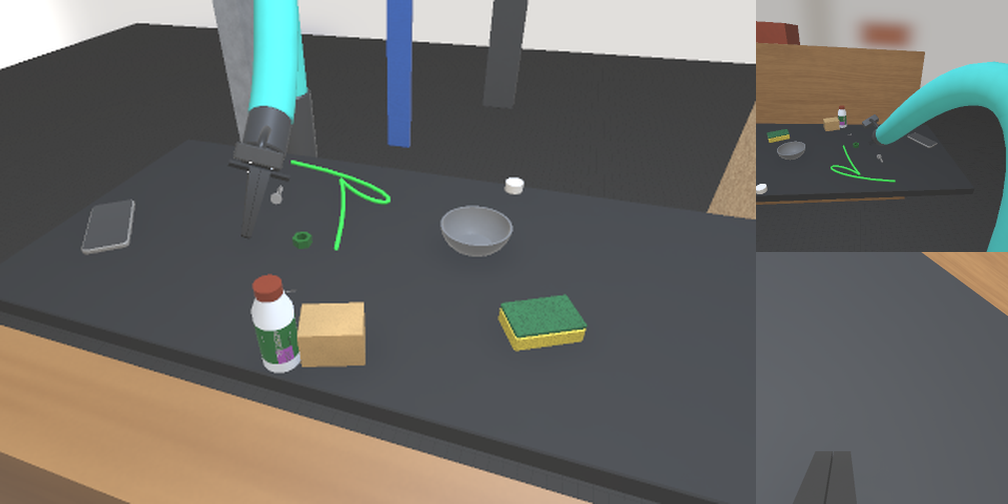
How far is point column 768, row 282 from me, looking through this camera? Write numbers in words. sixteen centimetres
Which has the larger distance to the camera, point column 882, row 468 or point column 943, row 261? point column 943, row 261
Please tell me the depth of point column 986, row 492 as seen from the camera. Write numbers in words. fifteen centimetres
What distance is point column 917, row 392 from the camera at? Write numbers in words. seventeen centimetres
